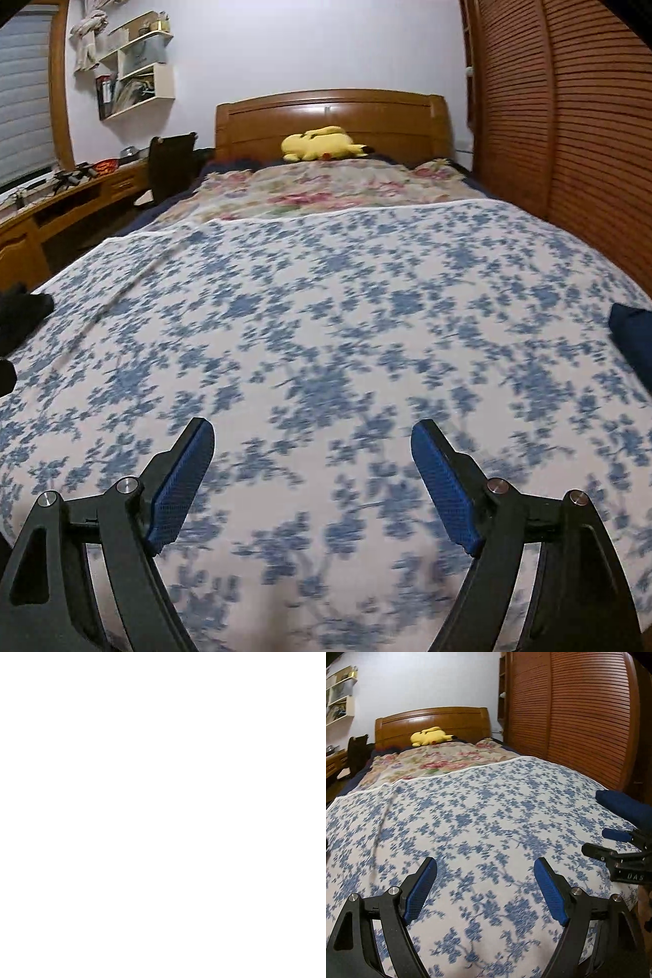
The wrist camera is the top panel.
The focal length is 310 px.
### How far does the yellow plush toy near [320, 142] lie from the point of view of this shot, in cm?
~151.7 cm.

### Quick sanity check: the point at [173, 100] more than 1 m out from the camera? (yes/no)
Yes.

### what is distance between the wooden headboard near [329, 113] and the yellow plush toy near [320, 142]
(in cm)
~39.2 cm.

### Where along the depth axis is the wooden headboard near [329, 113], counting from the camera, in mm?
~1682 mm.

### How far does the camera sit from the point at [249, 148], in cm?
~182.0 cm.

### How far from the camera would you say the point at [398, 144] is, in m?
~1.753 m.

